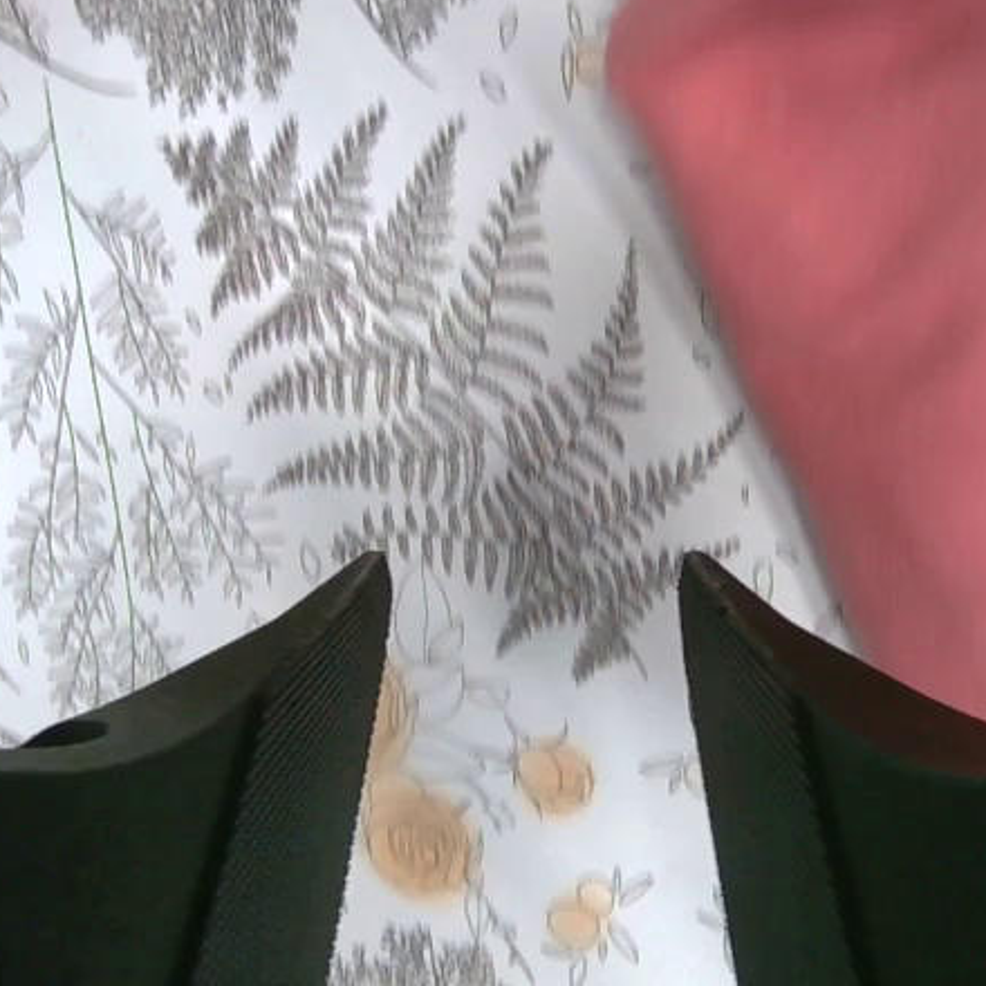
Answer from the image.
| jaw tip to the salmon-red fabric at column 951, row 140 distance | 10.9 centimeters. |
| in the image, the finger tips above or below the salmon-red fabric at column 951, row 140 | Below. |
